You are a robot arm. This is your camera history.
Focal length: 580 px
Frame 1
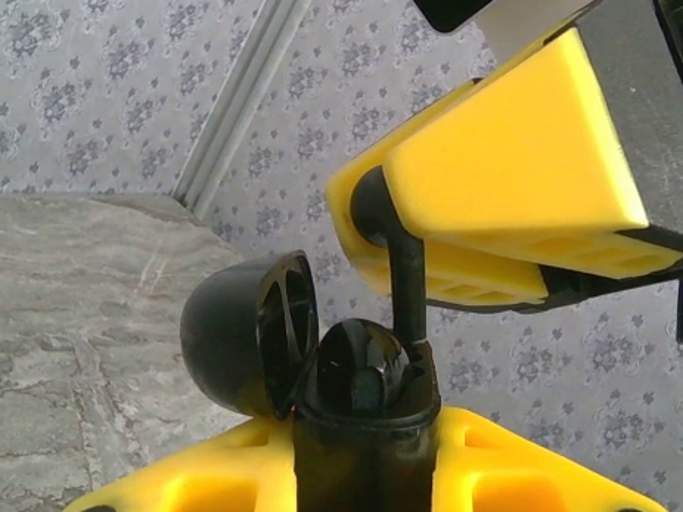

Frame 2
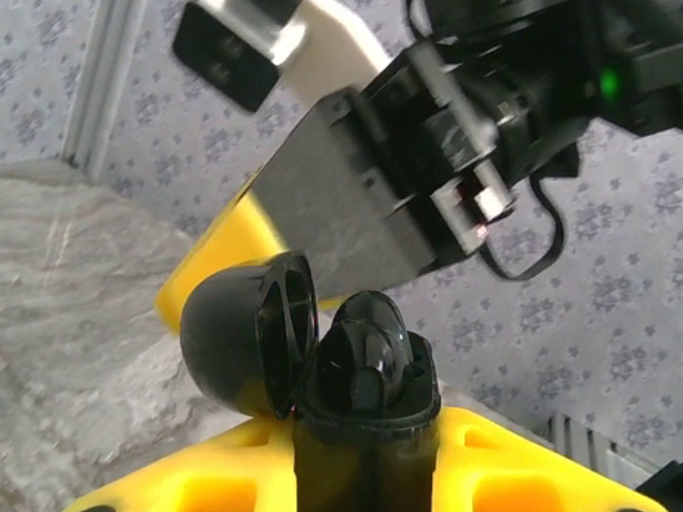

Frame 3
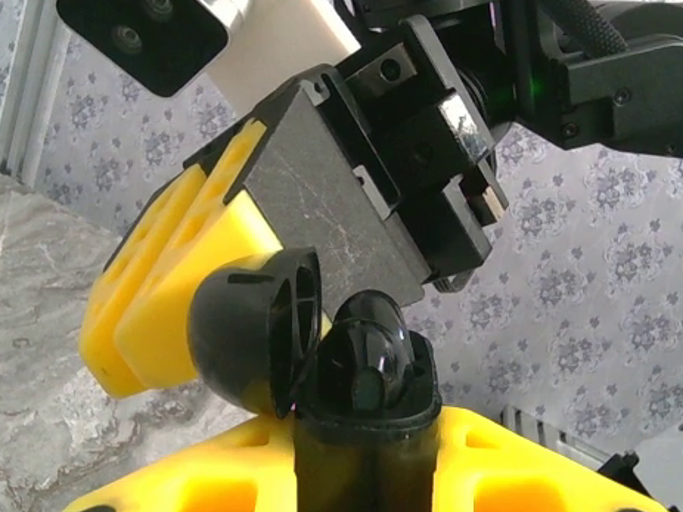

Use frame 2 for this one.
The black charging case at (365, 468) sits 7 cm from the camera.
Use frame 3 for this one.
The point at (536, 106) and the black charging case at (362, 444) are 18 cm apart.
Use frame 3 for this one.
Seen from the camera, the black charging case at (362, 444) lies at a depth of 7 cm.
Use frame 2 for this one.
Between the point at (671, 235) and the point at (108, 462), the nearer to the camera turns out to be the point at (108, 462).
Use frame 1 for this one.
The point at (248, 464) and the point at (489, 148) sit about 6 cm from each other.
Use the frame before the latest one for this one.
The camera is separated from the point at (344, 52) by 20 cm.
